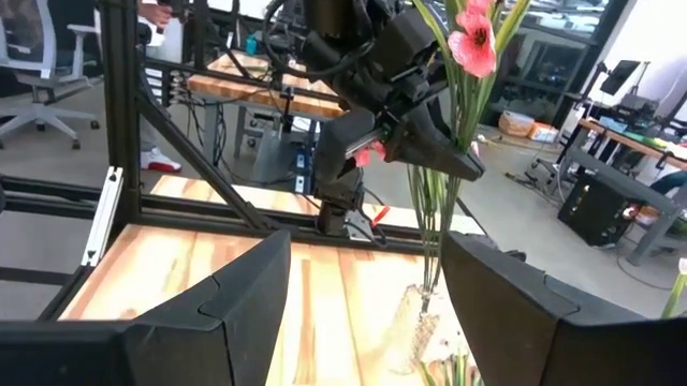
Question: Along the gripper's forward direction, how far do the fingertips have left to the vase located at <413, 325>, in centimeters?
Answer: 24.0

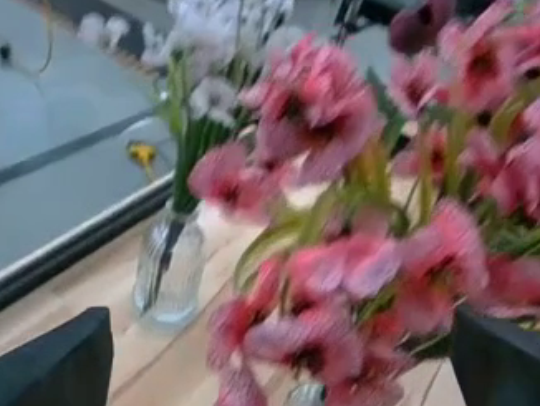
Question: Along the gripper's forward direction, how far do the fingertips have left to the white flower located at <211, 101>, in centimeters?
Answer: 26.3

